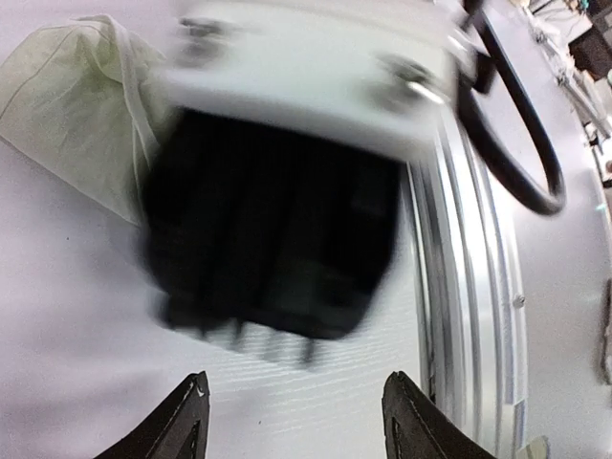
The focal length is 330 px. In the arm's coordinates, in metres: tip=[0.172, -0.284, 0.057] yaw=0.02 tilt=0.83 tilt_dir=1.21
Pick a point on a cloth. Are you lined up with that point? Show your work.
Cloth: pixel (83, 107)
Where the gripper would land if it went straight down: (250, 368)
Gap right in the picture ≈ -0.101 m
Gap up in the picture ≈ 0.121 m
Picture right, in the arm's axes = (cos(yaw), sin(yaw)) = (cos(0.02), sin(0.02)) = (1.000, 0.020)
Picture up, in the arm's axes = (-sin(yaw), cos(yaw)) = (-0.020, 1.000)
Move = gap right × picture right + gap up × picture up = -0.101 × (1.000, 0.020) + 0.121 × (-0.020, 1.000) = (-0.103, 0.119) m
Goal = tip + move = (0.172, -0.284) + (-0.103, 0.119) = (0.069, -0.165) m
Length of the move = √((-0.103)² + 0.119²) = 0.157 m
Lined up (within 0.02 m)? 0.157 ≥ 0.02, so no
